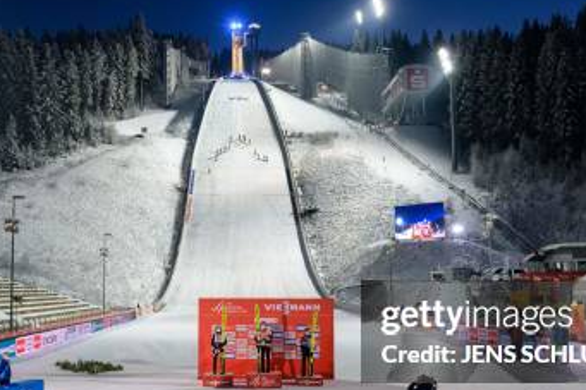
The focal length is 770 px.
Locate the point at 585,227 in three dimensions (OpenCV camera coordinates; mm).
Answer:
(27314, 3090, 73003)

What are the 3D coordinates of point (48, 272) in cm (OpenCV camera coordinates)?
(-2031, 644, 6325)

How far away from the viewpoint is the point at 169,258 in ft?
227

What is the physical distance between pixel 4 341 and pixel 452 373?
18.7 meters

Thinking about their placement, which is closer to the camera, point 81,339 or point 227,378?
point 227,378

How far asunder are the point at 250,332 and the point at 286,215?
52.3 m

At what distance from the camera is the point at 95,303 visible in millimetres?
61338

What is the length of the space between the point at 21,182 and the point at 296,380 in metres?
60.1

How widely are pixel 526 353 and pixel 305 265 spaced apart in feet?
137

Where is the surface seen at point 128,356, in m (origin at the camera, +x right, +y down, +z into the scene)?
(-7.32, 7.17, 33.72)

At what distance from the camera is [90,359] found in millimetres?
32883

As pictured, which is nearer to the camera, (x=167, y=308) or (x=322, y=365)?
(x=322, y=365)

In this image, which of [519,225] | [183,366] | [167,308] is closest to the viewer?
[183,366]

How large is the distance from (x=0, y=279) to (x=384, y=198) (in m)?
37.5

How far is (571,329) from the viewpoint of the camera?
29.5 m

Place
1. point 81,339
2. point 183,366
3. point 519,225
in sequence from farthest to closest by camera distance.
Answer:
point 519,225 > point 81,339 > point 183,366

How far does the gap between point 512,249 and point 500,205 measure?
380 inches

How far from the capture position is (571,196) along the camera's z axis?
77.3 meters

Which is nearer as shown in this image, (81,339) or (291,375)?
(291,375)

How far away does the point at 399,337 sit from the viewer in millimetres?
25899

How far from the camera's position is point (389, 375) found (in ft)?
82.9

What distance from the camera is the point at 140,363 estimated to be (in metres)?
31.2

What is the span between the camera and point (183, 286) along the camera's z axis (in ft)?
211
